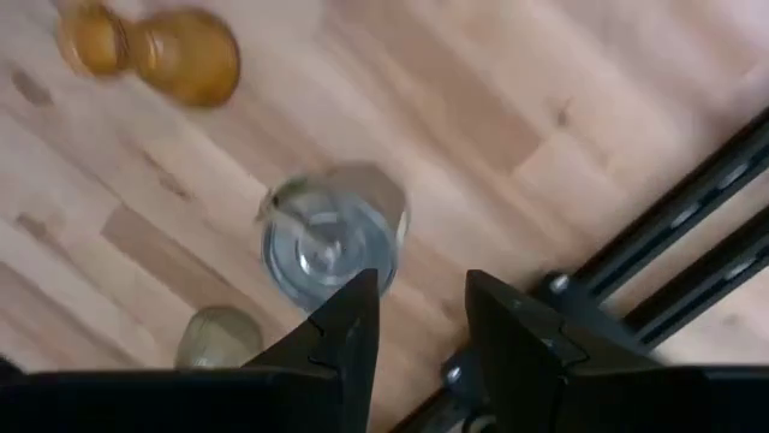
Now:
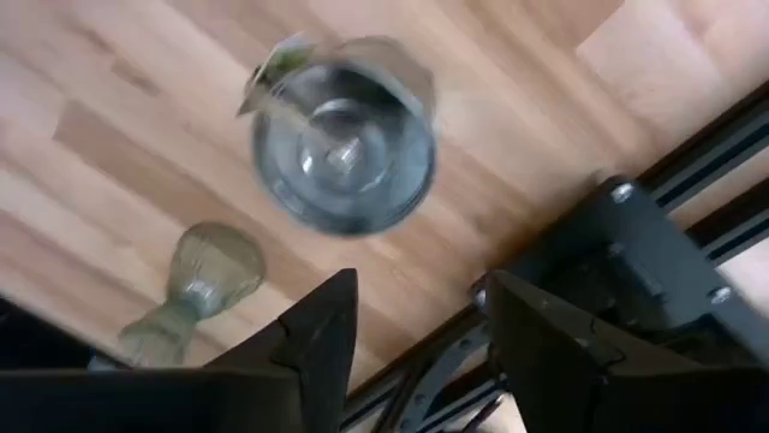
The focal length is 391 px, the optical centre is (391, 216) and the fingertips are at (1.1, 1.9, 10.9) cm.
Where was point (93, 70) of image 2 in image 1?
[145, 183]
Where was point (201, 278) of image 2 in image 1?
[205, 356]
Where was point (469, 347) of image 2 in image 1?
[445, 423]
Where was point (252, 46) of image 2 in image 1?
[268, 168]
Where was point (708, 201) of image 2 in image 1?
[635, 293]
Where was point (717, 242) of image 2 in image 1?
[645, 329]
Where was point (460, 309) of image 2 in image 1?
[435, 390]
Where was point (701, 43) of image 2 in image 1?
[605, 172]
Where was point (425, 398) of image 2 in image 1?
out of view
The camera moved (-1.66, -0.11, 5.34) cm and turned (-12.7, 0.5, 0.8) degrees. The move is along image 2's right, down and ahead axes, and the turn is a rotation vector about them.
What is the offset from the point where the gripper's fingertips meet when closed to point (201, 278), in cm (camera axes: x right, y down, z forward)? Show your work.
Match in image 1: (205, 356)
Lens distortion: small, but there's too little parallax to triangulate reliably
Depth by eye ≈ 27.4 cm
Right of the camera ≈ -13.5 cm
Down from the camera ≈ 4.4 cm
From the fingertips = (right, down, depth) − fingertips = (-13.5, 4.4, 27.4) − (1.1, 1.9, 10.9) = (-14.6, 2.5, 16.5) cm
Between the fingers? no
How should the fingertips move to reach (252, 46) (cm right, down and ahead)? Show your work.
Match in image 1: (268, 168)
Lens distortion: small
Without the rotation = (268, 168) rotated by (12.7, -0.5, -0.8) degrees = (256, 78)
Parallax in y = 78 − 46 = 32 px
Pixels from centre = 78 − 216 = -138 px
Depth = (focal length × move down − pixels from centre × move ahead) / parallax = (391 × (-0.11) − (-138) × 5.34) / 32 = (-43.01 − (-736.92)) / 32 = 693.91 / 32 = 21.7 cm
Right of the camera = (x − centre x) × depth / focal length = (252 − 391) × 21.7 / 391 = -7.7 cm
Down from the camera = (y − centre y) × depth / focal length = (46 − 216) × 21.7 / 391 = -9.4 cm
From the fingertips = (right, down, depth) − fingertips = (-7.7, -9.4, 21.7) − (1.1, 1.9, 10.9) = (-8.8, -11.3, 10.8) cm
Between the fingers? no
